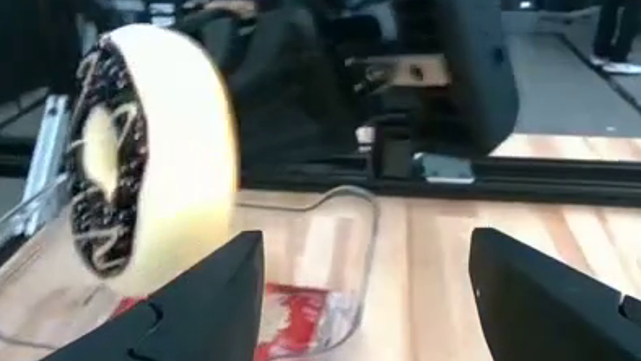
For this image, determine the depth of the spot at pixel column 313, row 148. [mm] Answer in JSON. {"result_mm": 207}
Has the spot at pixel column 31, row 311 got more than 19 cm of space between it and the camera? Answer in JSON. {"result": true}
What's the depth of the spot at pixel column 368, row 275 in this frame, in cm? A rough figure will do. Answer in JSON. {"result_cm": 47}
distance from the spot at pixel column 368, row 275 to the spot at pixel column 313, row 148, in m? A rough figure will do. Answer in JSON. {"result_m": 0.29}
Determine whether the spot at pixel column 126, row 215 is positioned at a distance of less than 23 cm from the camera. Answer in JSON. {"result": true}
